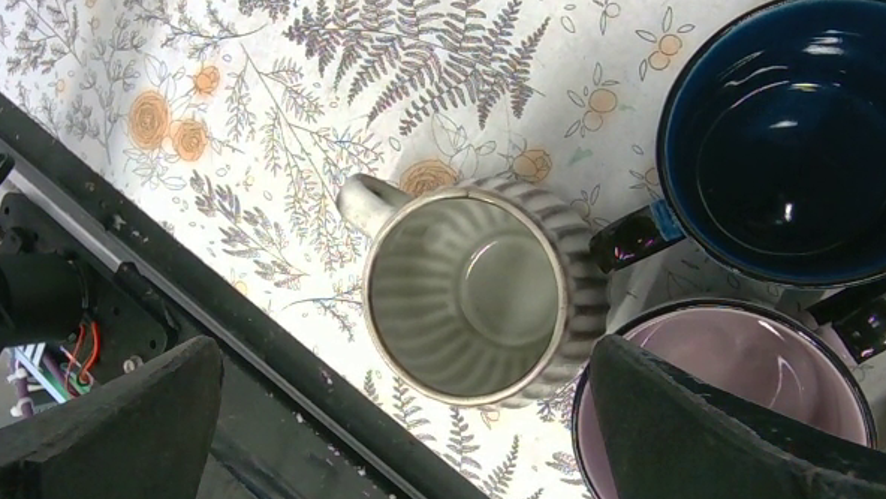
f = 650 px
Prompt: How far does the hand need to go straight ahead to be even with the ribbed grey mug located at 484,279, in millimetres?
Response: The ribbed grey mug located at 484,279 is 125 mm ahead.

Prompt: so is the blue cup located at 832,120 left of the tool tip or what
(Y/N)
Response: N

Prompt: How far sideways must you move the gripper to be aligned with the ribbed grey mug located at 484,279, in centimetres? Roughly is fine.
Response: Close to 4 cm right.

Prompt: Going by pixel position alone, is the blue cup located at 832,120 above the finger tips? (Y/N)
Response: Y.

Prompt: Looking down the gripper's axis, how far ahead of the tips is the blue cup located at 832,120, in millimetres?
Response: The blue cup located at 832,120 is 128 mm ahead.

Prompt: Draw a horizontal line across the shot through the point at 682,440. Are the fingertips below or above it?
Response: The fingertips appear above the point at 682,440 in the shot.

